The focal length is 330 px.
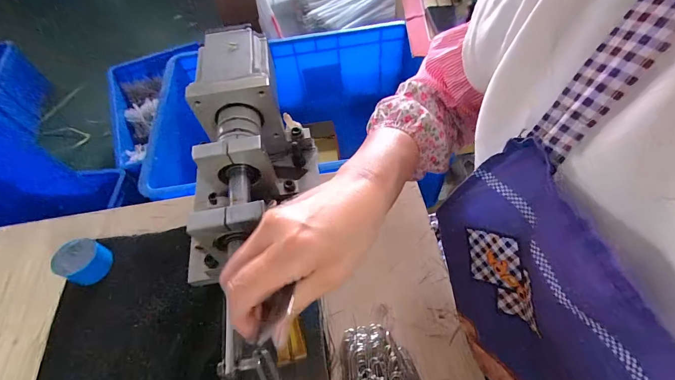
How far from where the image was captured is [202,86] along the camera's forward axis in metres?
0.327

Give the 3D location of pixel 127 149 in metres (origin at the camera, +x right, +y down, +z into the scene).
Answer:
(-0.773, -0.148, 1.227)

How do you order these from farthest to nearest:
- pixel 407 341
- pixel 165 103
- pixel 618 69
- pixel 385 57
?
pixel 385 57
pixel 165 103
pixel 407 341
pixel 618 69

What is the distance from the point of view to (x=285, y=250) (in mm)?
192

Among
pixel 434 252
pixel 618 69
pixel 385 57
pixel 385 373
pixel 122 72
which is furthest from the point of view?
pixel 122 72

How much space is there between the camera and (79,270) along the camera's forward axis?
391 millimetres

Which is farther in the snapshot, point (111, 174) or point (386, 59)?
point (111, 174)

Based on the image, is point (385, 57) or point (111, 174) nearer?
point (385, 57)

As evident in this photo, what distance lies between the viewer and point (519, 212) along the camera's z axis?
21.1cm

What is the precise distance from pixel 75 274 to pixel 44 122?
1532 millimetres

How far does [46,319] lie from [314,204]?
393 mm

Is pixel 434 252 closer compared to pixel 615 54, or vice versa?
pixel 615 54

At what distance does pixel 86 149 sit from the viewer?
62.79 inches

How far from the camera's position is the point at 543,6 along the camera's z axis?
18.9cm

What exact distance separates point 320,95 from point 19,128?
137.9 cm

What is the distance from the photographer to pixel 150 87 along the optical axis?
4.690 ft

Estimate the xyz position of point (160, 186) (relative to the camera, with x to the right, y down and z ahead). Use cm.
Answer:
(-32.6, -0.6, 61.5)

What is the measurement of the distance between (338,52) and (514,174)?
2.380ft

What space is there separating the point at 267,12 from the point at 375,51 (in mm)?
723

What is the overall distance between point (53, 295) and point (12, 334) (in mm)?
52

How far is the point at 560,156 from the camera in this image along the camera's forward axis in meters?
0.178

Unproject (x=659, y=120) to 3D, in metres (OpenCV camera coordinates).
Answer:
(0.143, -0.030, 0.141)

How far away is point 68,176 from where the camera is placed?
1058mm
